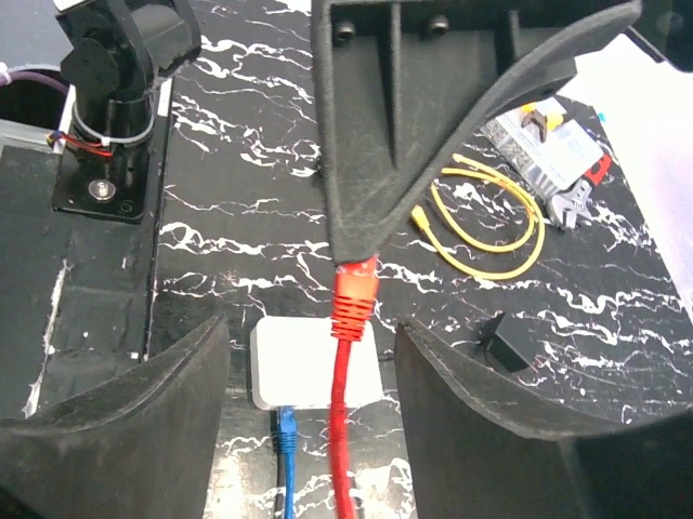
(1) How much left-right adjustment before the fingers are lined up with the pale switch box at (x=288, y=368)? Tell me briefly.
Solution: Close to 1.3 cm to the left.
